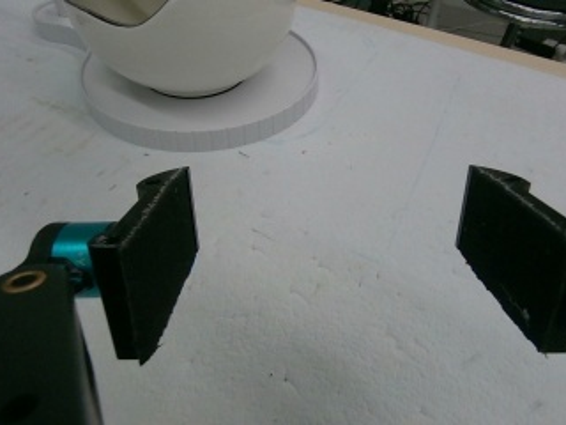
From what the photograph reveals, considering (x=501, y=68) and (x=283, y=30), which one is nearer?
(x=283, y=30)

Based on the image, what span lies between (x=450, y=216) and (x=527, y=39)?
6.241 feet

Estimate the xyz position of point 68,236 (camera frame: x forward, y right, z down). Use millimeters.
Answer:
(84, -46, 5)

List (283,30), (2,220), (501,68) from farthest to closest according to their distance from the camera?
(501,68)
(283,30)
(2,220)

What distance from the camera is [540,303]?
7.7 cm

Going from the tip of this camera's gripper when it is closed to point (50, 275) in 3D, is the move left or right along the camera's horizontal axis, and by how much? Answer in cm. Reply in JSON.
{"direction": "left", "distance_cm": 5.5}

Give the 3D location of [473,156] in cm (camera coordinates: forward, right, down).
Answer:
(23.8, 12.0, -3.5)

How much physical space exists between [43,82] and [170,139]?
0.129 meters

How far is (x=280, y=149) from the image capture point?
0.238 meters

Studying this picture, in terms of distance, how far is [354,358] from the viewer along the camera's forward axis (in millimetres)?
153

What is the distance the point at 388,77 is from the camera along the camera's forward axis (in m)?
0.300

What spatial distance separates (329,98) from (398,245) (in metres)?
0.134

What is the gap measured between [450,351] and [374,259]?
5.2cm

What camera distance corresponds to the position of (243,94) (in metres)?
0.255

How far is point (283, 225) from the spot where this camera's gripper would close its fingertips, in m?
0.086

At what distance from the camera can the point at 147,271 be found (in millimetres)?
83

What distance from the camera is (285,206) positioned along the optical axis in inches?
8.13

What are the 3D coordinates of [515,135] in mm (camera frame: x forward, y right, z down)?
(254, 158, -52)

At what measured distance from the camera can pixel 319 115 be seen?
0.263 meters

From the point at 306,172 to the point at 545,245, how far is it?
15.7 centimetres

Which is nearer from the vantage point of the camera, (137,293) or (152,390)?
(137,293)

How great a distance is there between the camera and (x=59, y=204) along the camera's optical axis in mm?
205

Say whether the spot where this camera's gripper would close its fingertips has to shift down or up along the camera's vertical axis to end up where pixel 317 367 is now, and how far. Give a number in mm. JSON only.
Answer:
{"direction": "down", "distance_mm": 55}

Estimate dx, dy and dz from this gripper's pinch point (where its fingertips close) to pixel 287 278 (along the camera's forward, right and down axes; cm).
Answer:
(6.5, -1.1, 2.4)

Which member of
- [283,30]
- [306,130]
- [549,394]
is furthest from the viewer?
[306,130]

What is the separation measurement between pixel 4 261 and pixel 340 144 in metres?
0.188
